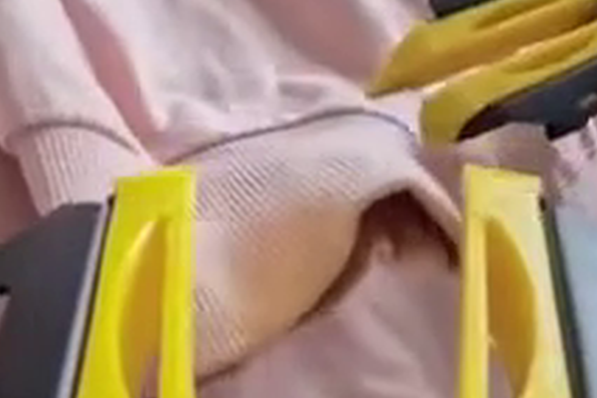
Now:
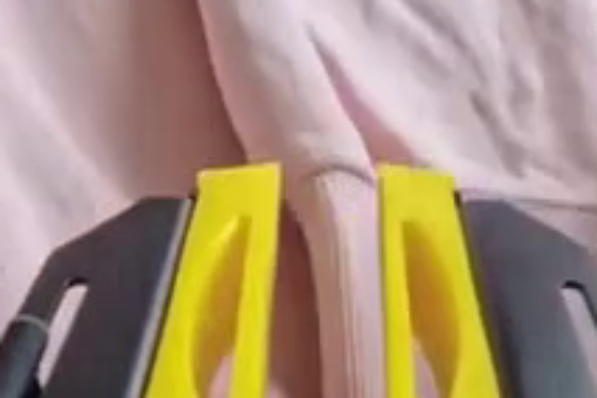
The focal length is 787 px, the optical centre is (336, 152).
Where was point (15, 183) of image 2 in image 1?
out of view
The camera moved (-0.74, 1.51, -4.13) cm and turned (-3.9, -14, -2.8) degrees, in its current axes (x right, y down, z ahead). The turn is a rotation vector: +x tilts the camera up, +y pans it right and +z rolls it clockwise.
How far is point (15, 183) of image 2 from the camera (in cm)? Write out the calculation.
In image 1: out of view, so can't triangulate
Depth: about 20.7 cm
